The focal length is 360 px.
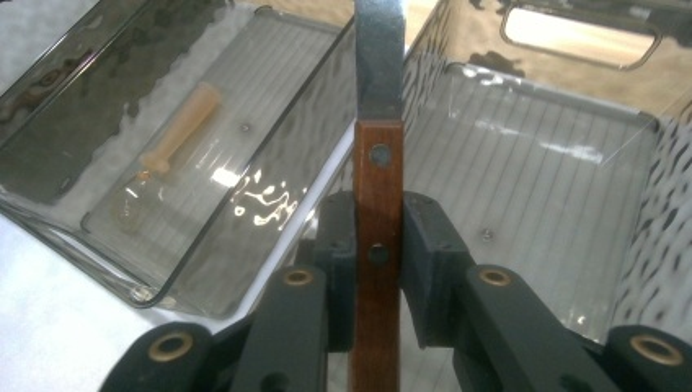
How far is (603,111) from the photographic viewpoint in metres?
0.240

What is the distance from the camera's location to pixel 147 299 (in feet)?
0.530

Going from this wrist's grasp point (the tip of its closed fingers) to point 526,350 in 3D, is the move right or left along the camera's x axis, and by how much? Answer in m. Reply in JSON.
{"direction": "right", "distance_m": 0.017}

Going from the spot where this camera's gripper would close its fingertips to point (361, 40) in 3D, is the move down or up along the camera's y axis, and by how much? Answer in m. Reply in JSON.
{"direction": "up", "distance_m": 0.042}

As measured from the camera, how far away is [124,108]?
0.869 ft

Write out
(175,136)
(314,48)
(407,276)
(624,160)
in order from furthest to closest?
(314,48), (175,136), (624,160), (407,276)

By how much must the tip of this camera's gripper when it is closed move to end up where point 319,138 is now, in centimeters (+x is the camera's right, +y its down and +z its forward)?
(-2.6, -4.4, 11.9)

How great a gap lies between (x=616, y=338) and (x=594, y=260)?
0.591 feet

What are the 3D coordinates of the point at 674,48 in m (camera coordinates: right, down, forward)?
(0.183, -0.082, 0.197)

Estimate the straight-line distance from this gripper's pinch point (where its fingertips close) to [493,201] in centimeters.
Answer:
14.4

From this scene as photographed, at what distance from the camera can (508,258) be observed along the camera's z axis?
21.2cm

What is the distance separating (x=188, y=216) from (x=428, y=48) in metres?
0.199

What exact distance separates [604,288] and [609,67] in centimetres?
13.7

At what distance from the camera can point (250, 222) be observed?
197 millimetres

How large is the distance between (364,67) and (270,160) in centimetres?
11.9

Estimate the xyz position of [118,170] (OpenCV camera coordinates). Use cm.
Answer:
(-17.9, -2.0, 27.8)

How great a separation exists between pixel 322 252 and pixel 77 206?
10.76 inches

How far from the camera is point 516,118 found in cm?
25.0

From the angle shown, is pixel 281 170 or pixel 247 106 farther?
pixel 247 106

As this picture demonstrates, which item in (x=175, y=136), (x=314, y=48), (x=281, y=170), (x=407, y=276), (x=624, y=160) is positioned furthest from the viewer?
(x=314, y=48)

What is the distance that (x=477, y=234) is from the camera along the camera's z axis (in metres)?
0.220

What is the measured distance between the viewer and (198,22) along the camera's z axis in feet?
0.961

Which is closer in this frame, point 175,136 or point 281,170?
point 281,170

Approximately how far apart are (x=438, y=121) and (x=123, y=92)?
0.760 ft

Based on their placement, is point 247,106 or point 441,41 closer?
point 441,41

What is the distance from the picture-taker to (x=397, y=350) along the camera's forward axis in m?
0.086

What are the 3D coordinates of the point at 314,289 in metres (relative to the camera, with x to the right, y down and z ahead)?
(-0.006, 0.017, 0.064)
